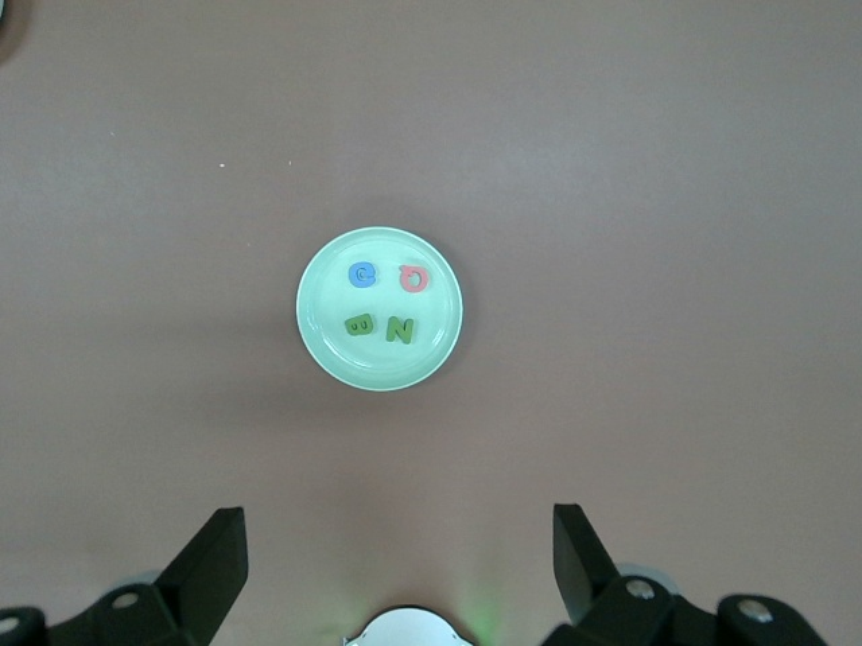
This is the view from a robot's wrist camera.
**What's the minimum gripper opening that fits around the green plate (inches)? Leave out the unit.**
7.8

**How far from the camera would you say the green plate is (inches)? Leave out the unit.**
25.1

